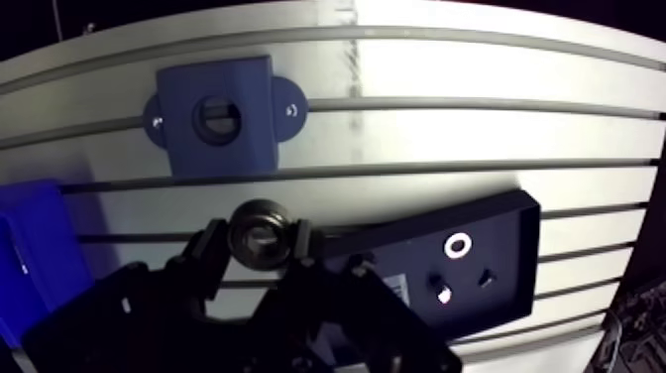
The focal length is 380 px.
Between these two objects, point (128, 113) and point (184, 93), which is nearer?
point (184, 93)

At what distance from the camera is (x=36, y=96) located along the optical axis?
0.779 feet

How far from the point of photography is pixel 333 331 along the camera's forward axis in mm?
335

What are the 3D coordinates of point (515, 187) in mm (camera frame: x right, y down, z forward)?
(157, -8, 293)

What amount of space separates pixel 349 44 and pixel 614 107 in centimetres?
25.2

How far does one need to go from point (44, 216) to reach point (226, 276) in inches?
6.64

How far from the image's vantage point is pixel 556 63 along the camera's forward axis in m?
0.25

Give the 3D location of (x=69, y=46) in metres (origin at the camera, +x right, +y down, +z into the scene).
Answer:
(-0.198, -0.115, 0.224)

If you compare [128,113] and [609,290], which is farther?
[609,290]

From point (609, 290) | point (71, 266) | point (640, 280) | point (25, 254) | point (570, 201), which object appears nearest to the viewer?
point (25, 254)

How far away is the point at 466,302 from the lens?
1.095 feet

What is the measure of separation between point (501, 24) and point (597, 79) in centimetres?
10.6

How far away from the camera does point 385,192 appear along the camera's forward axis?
0.29 meters

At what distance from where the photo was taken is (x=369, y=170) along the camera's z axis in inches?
11.35

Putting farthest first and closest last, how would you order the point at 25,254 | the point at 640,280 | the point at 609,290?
the point at 640,280 → the point at 609,290 → the point at 25,254

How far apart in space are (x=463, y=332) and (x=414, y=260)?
95 millimetres

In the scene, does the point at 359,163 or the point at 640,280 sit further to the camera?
the point at 640,280

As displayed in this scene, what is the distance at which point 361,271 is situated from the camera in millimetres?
127

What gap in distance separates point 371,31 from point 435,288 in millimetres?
212

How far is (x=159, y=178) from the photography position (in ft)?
0.92

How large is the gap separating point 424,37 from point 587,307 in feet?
1.20

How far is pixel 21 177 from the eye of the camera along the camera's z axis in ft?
0.87

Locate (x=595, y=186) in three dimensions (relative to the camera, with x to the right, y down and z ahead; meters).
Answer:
(0.252, -0.010, 0.296)
